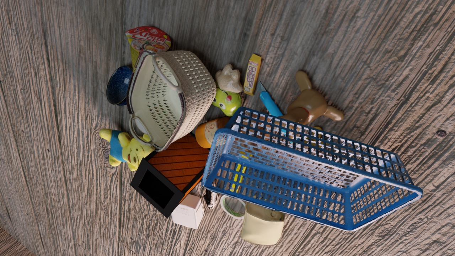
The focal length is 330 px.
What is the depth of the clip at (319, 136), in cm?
71.6
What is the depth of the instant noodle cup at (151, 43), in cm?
80.9
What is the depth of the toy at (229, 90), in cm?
75.8
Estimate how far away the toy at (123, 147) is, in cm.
104.3
